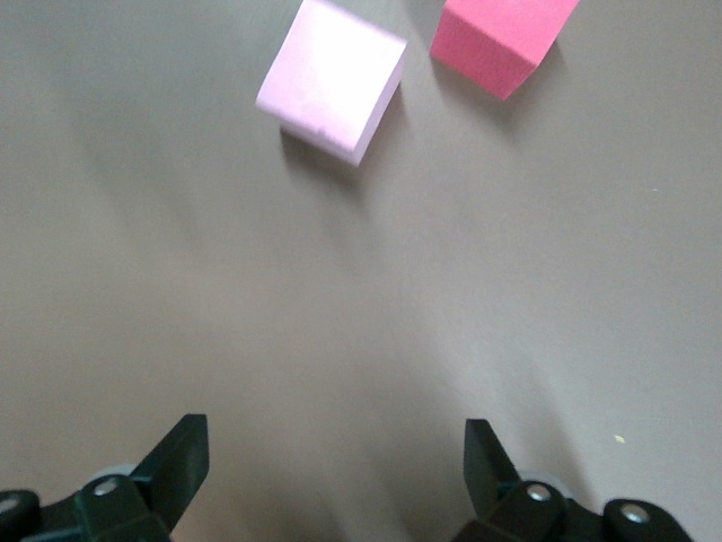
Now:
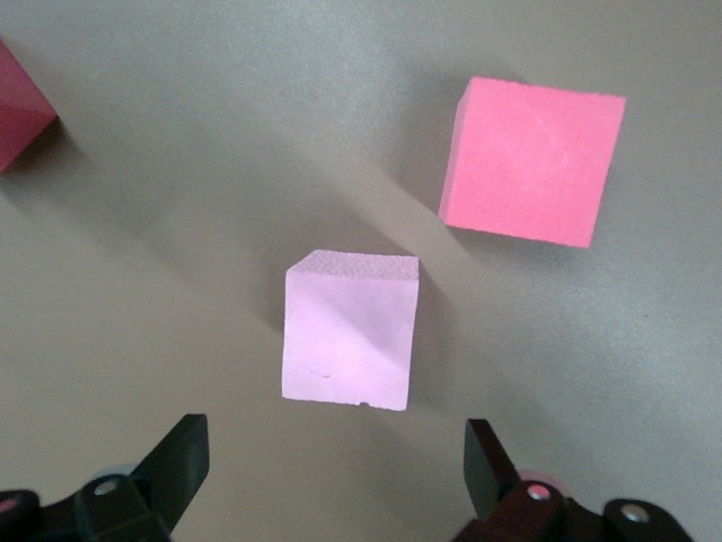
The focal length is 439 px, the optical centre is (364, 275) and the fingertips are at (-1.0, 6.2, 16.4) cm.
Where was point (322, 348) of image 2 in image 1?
[306, 69]
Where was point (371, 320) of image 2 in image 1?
[354, 61]
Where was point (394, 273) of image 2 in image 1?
[386, 35]
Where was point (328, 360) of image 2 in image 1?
[307, 81]
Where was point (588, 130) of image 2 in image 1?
out of view
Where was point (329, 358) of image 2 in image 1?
[308, 80]
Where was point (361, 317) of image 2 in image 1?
[347, 56]
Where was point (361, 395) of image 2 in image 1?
[322, 120]
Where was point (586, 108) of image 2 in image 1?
out of view
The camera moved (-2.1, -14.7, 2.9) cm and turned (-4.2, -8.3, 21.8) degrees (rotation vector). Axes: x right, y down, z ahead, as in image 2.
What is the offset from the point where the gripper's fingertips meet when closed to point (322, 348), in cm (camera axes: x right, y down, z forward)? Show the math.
Same point in image 1: (306, 69)
Lens distortion: small
Without the rotation = (306, 69) rotated by (4.2, 8.3, -21.8) degrees = (288, 59)
Parallax in y = 59 - 348 = -289 px
Pixels from centre = 59 - 275 = -216 px
Depth = (focal length * move down - pixels from centre * move ahead) / parallax = (439 * (-14.7) - (-216) * 2.9) / (-289) = (-6453.3 - (-626.4)) / (-289) = -5826.9 / (-289) = 20.2 cm
Right of the camera = (x - centre x) * depth / focal length = (322 - 364) * 20.2 / 439 = -1.9 cm
Down from the camera = (y - centre y) * depth / focal length = (348 - 275) * 20.2 / 439 = 3.4 cm
Offset = (right, down, depth) - fingertips = (-1.9, 3.4, 20.2) - (-1.0, 6.2, 16.4) = (-0.9, -2.8, 3.8) cm
Would the fingertips close on that exact spot? no
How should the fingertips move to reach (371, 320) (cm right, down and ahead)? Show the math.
Same point in image 1: (354, 61)
Lens distortion: small
Without the rotation = (354, 61) rotated by (4.2, 8.3, -21.8) degrees = (329, 30)
Parallax in y = 30 - 320 = -290 px
Pixels from centre = 30 - 275 = -245 px
Depth = (focal length * move down - pixels from centre * move ahead) / parallax = (439 * (-14.7) - (-245) * 2.9) / (-290) = (-6453.3 - (-710.5)) / (-290) = -5742.8 / (-290) = 19.8 cm
Right of the camera = (x - centre x) * depth / focal length = (371 - 364) * 19.8 / 439 = 0.3 cm
Down from the camera = (y - centre y) * depth / focal length = (320 - 275) * 19.8 / 439 = 2.0 cm
Offset = (right, down, depth) - fingertips = (0.3, 2.0, 19.8) - (-1.0, 6.2, 16.4) = (1.3, -4.2, 3.4) cm
Would the fingertips close on that exact spot? no
